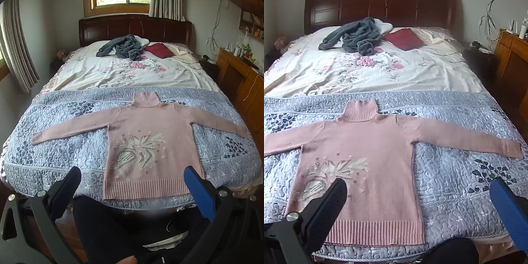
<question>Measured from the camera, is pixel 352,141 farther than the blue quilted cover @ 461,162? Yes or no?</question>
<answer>Yes</answer>
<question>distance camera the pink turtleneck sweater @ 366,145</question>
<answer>677 millimetres</answer>
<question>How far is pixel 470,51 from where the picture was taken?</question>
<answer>1756 millimetres</answer>
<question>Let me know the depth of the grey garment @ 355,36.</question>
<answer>1380 millimetres</answer>
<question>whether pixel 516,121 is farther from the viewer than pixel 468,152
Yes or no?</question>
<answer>Yes</answer>
